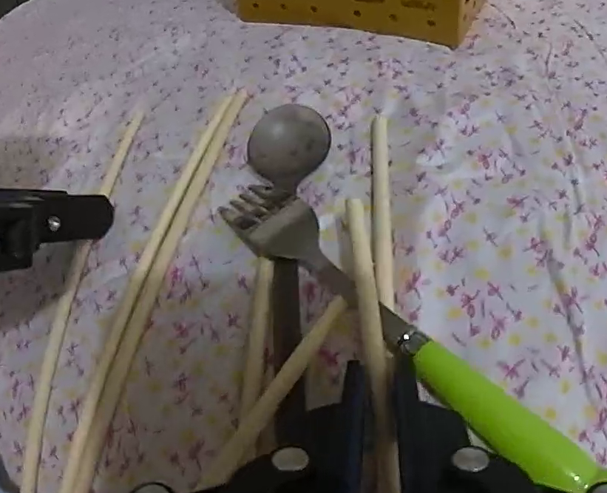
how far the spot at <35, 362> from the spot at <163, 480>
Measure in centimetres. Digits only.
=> 8.0
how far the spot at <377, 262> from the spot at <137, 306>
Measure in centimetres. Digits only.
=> 9.1
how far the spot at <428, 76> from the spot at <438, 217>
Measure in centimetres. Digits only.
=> 9.0
